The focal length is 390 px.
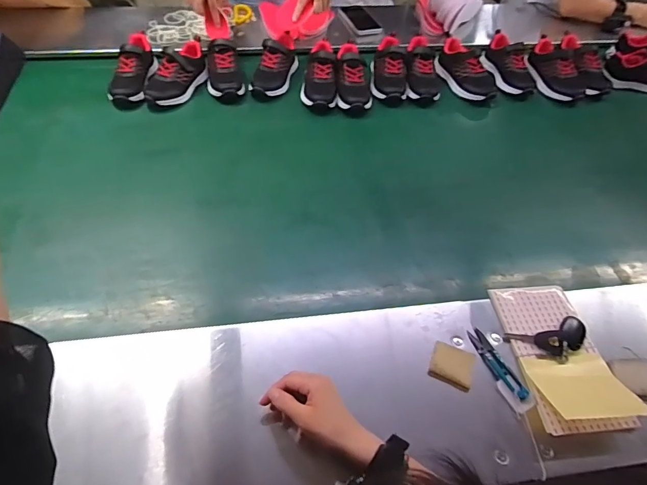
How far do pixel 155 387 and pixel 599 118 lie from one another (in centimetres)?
115.4

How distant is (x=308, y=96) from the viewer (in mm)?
909

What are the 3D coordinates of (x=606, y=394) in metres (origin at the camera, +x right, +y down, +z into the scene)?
(0.371, 0.200, 0.544)

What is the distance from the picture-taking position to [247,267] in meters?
0.68

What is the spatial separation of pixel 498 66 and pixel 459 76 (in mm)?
118

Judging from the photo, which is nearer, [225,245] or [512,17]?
[225,245]

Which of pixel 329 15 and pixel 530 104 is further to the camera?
pixel 329 15

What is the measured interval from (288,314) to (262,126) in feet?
1.46

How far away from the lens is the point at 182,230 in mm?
691

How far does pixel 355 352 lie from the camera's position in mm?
563

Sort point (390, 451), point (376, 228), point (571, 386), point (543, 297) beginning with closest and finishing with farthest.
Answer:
point (390, 451) < point (571, 386) < point (543, 297) < point (376, 228)

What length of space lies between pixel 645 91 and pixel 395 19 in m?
1.40

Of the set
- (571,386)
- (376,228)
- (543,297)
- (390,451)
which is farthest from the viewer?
(376,228)

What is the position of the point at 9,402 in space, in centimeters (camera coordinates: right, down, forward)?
(-13.7, 7.0, 16.3)

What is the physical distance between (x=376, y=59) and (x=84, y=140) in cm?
71.1

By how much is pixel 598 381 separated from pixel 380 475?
339 millimetres

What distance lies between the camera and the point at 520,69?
1010 mm

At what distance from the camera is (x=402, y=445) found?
1.458 ft

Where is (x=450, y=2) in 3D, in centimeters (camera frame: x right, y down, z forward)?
(34.4, -65.7, 109.9)

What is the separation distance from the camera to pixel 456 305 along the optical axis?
0.62 m

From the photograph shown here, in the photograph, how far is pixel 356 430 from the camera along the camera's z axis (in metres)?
0.46

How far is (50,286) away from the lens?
0.57 metres
